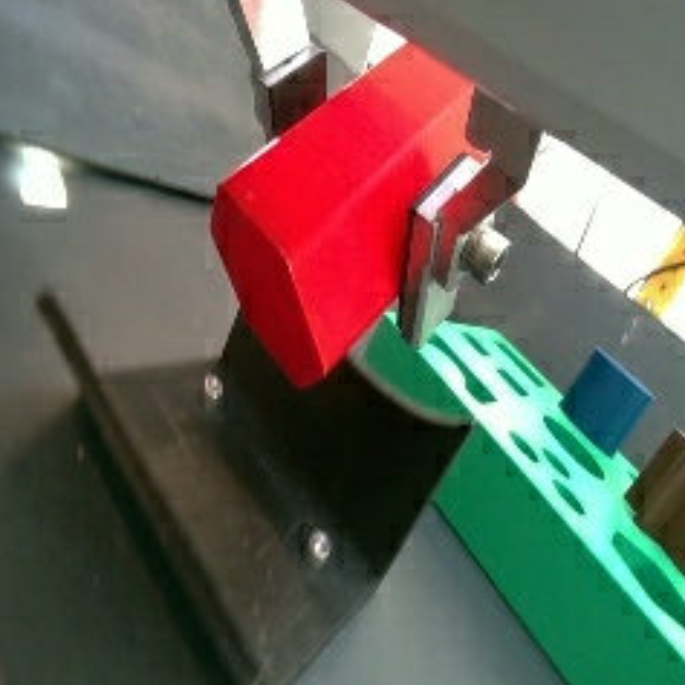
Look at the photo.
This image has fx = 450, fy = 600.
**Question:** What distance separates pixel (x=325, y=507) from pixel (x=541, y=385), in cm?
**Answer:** Taking depth into account, pixel (x=325, y=507) and pixel (x=541, y=385) are 30.2 cm apart.

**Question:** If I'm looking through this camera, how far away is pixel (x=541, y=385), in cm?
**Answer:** Pixel (x=541, y=385) is at a depth of 43.3 cm.

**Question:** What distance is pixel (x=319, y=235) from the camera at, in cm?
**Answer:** The camera sees pixel (x=319, y=235) at a depth of 10.4 cm.

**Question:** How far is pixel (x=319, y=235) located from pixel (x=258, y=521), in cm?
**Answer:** As the crow flies, pixel (x=319, y=235) to pixel (x=258, y=521) is 10.8 cm.

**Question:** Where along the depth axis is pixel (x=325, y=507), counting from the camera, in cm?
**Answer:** In this image, the depth of pixel (x=325, y=507) is roughly 20.7 cm.

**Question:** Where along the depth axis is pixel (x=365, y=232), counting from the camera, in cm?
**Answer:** As far as I can tell, pixel (x=365, y=232) is 11.2 cm from the camera.

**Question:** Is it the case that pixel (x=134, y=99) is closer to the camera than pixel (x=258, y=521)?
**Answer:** No

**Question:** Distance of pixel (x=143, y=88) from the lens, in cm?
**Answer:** Seen from the camera, pixel (x=143, y=88) lies at a depth of 35.7 cm.

